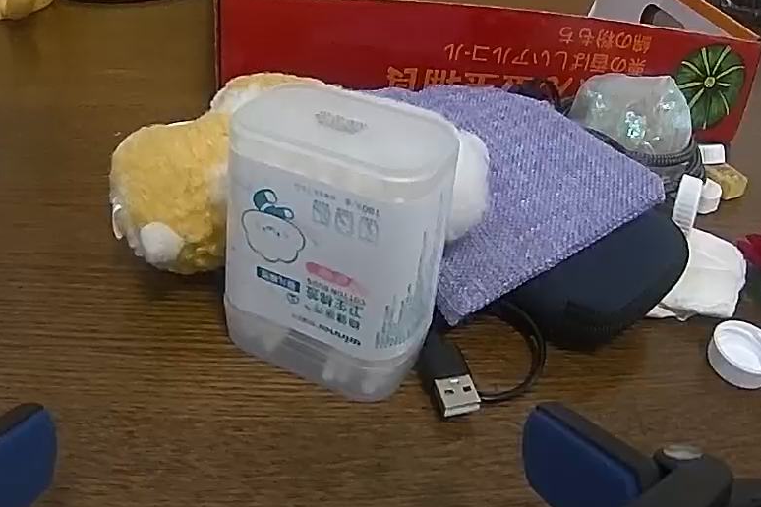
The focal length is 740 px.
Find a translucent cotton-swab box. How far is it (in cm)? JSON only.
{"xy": [333, 242], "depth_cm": 20.3}
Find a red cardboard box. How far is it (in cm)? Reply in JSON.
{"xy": [474, 55], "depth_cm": 37.4}
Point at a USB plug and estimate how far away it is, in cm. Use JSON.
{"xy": [454, 389], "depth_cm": 22.5}
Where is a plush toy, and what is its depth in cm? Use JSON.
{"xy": [174, 197], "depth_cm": 24.6}
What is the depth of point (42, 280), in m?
0.27
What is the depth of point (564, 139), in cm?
28.4
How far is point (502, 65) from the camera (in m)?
0.38
